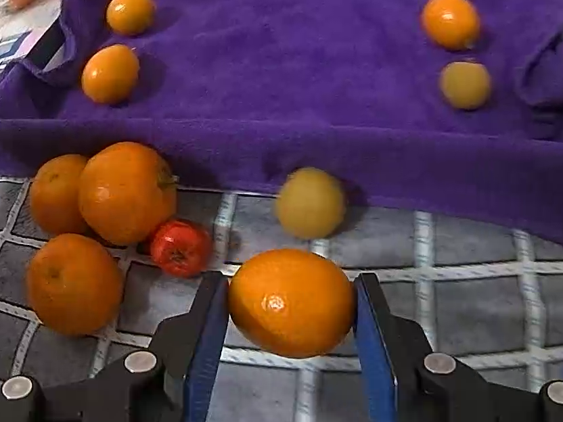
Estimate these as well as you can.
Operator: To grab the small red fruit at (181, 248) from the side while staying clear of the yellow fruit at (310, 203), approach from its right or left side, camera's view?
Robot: left
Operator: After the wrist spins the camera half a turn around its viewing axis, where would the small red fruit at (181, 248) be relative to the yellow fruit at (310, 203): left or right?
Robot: right
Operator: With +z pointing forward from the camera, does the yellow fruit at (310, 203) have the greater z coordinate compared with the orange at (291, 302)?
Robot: yes
